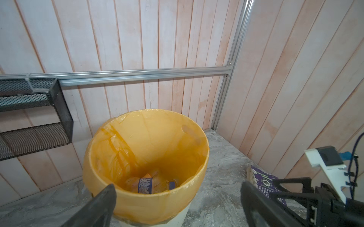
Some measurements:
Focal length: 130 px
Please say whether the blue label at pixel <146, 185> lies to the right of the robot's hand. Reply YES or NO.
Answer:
NO
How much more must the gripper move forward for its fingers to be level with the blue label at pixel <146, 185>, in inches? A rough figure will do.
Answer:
9
